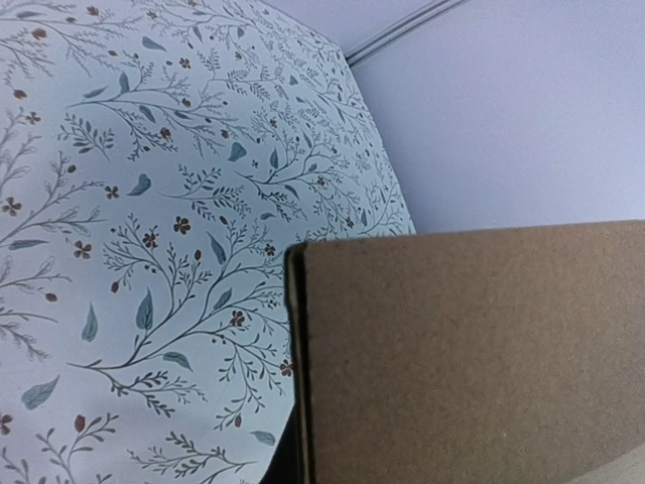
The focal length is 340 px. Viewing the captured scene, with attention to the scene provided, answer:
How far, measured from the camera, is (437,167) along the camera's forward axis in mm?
733

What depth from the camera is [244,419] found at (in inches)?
10.36

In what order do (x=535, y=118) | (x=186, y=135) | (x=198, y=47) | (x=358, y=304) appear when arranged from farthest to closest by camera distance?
(x=535, y=118) > (x=198, y=47) > (x=186, y=135) > (x=358, y=304)

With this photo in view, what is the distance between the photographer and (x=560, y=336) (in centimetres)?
5.1

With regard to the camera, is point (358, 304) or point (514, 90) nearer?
point (358, 304)

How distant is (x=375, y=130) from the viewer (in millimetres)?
731

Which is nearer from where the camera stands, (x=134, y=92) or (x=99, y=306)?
(x=99, y=306)

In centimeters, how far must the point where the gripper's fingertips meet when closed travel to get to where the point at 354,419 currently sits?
5.2

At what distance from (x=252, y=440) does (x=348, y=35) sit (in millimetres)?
820

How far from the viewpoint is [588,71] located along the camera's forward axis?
510mm

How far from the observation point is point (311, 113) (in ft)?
1.740

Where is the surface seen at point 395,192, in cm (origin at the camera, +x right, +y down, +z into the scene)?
(15.9, -9.4, 70.3)

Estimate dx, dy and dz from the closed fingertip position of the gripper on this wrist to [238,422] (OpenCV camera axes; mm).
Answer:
(-69, 105, 165)

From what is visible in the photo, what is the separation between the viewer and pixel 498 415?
4.6cm

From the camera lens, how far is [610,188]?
0.517 metres

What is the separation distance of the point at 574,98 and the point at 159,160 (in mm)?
755

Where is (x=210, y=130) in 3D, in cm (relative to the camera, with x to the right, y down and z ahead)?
(-11.7, -11.4, 34.4)

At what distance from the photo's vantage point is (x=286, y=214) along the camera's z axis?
1.312ft

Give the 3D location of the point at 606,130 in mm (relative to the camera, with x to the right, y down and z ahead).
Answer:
(584, -216, 508)

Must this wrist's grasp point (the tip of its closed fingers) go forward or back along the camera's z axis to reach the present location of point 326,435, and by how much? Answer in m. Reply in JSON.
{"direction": "back", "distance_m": 0.047}

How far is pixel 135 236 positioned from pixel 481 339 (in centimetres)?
25.8

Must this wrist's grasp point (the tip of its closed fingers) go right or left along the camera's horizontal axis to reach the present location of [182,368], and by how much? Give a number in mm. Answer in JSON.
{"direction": "left", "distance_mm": 106}

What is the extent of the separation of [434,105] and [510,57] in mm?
213

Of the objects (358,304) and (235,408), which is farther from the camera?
(235,408)

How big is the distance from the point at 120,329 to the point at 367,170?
506mm

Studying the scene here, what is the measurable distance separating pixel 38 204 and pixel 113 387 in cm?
13.8

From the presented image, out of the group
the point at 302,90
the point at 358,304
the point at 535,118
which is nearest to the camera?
the point at 358,304
